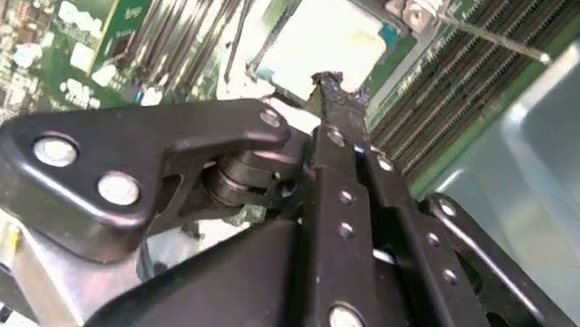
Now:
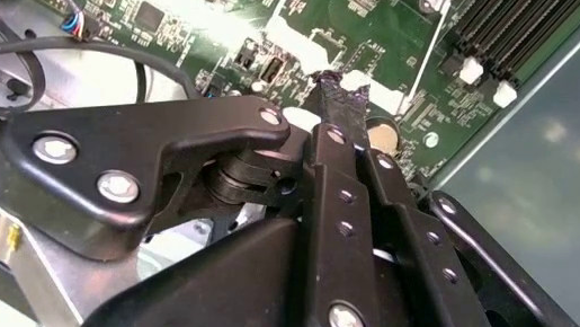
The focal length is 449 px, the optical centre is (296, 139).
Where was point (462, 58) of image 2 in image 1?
hidden
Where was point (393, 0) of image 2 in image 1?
hidden
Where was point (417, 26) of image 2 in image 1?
hidden
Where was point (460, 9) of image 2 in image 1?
hidden
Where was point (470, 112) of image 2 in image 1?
hidden
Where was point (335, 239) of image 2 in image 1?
on the gripper
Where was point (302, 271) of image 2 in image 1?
on the gripper
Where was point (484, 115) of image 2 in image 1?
hidden
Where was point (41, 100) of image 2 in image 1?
hidden
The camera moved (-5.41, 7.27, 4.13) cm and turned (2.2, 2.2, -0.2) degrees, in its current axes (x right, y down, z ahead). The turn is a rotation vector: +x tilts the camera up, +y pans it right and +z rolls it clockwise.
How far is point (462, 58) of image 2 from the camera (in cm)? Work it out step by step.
Match in image 1: hidden, so can't triangulate
Depth by eye ≈ 18.9 cm
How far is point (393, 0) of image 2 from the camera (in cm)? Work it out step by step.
Match in image 1: hidden, so can't triangulate
Depth by eye ≈ 19.4 cm
